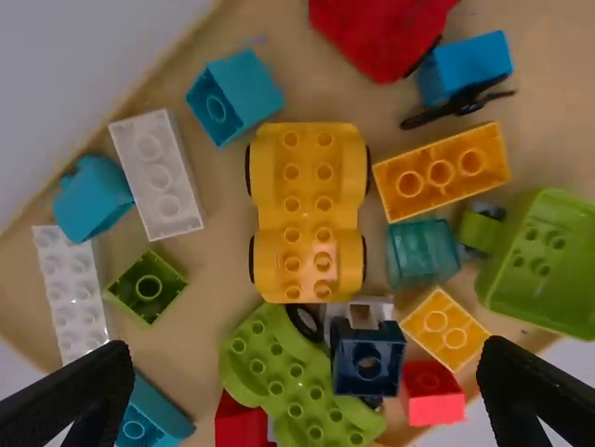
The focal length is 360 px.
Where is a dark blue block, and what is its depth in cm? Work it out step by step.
Location: (366, 356)
Endpoints: (331, 355), (401, 361)
Size in pixels = sqrt((401 - 331)^2 + (361 - 355)^2) = 70 px
True size ≈ 3.5 cm
Distance = focal length * true size / size in pixels = 360 * 3.5 / 70 = 18.0 cm
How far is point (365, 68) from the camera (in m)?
0.17
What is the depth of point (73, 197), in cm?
19.3
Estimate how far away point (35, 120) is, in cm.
20.1
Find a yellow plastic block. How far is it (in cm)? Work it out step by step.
Location: (459, 167)
Endpoints: (380, 194), (505, 150)
Size in pixels = sqrt((505 - 380)^2 + (194 - 150)^2) = 133 px
True size ≈ 6.5 cm
Distance = focal length * true size / size in pixels = 360 * 6.5 / 133 = 17.6 cm
